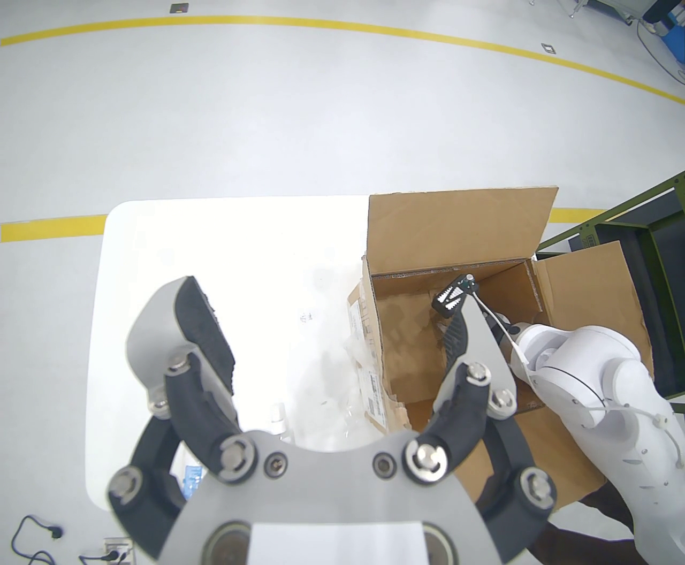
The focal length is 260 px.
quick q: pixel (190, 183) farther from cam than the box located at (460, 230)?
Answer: yes
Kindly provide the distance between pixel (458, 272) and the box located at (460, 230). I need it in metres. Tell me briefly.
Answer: The 3D distance between pixel (458, 272) and the box located at (460, 230) comes to 0.084 metres.
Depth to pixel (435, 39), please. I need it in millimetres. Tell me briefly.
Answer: The distance between the lens and pixel (435, 39) is 1723 millimetres.
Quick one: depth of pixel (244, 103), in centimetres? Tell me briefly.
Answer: Pixel (244, 103) is at a depth of 141.4 centimetres.
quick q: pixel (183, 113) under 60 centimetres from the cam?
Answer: no
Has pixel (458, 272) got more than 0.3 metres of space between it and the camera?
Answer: yes
